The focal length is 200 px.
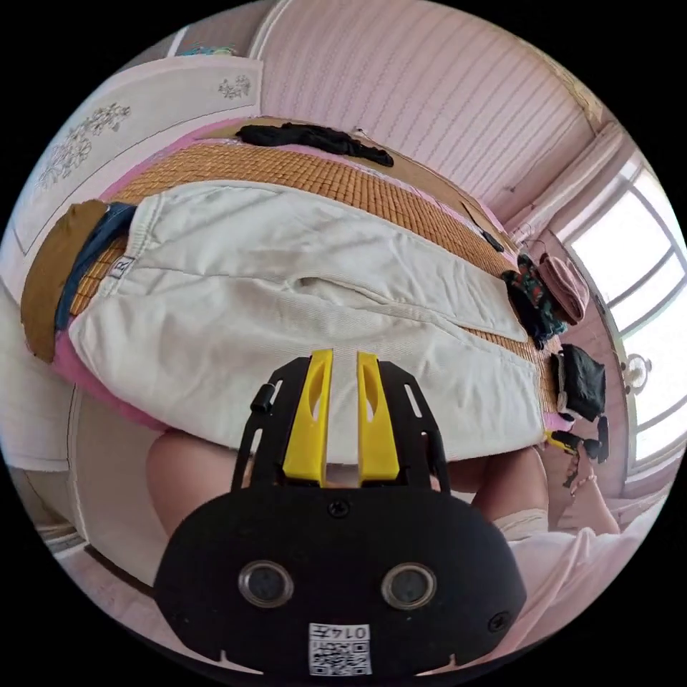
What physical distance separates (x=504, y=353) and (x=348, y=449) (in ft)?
1.35

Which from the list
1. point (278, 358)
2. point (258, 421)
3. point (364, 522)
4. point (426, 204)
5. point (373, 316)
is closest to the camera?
point (364, 522)

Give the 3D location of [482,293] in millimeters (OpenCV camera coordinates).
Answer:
(400, -167, 493)

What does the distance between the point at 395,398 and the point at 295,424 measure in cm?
4.5

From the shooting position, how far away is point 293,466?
6.1 centimetres

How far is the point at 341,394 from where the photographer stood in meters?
0.22

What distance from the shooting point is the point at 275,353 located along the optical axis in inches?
8.09

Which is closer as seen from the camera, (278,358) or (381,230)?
(278,358)

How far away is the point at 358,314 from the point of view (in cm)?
26.3

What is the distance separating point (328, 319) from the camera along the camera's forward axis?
0.24m

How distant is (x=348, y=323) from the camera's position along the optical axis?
0.25m

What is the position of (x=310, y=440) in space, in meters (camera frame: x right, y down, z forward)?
(-0.013, 0.033, 0.070)

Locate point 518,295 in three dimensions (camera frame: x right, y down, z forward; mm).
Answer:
(655, -207, 577)

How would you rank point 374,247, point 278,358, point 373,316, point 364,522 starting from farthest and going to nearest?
point 374,247 → point 373,316 → point 278,358 → point 364,522

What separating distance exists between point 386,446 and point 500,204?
7.892 ft

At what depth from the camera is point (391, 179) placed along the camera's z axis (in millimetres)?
657

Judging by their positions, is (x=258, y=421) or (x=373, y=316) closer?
(x=258, y=421)

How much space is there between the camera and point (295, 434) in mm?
71

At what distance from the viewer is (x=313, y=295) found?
0.806 feet

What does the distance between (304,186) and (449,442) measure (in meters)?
0.64

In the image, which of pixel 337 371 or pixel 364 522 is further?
pixel 337 371

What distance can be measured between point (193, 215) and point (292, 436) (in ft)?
1.26

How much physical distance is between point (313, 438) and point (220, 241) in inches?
11.75
